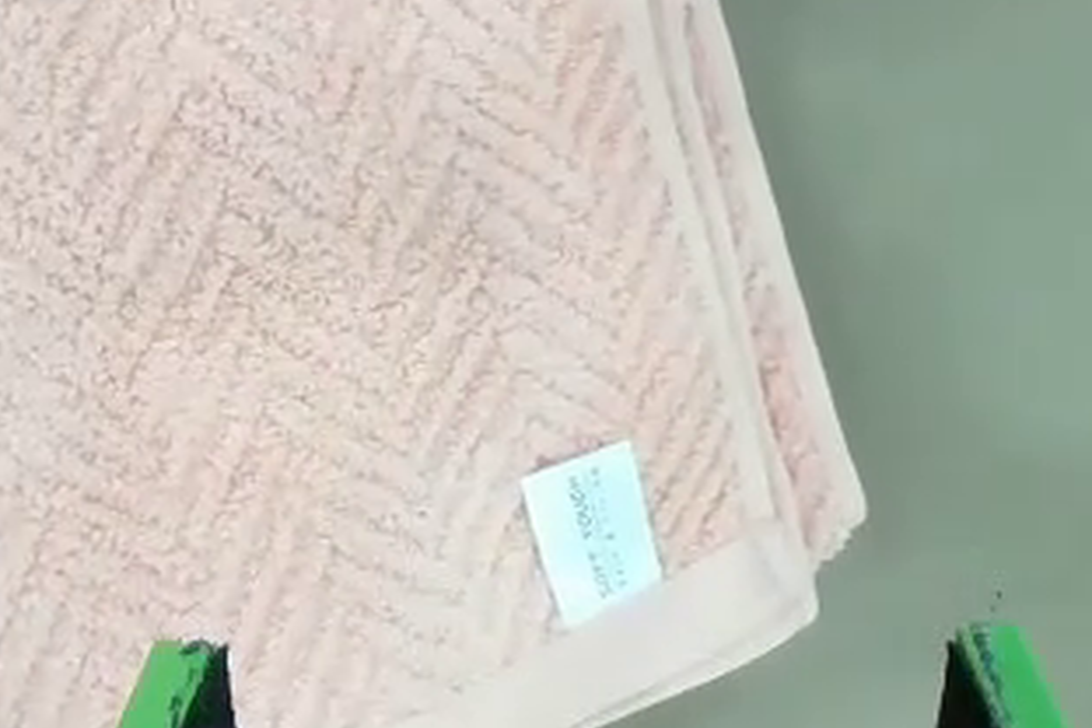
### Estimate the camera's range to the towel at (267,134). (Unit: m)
That's 0.240 metres.

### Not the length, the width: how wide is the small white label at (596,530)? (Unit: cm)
Approximately 2.6 centimetres.

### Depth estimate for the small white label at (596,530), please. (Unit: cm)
About 27.5 centimetres.

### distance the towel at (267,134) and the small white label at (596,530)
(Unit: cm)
11.0 centimetres

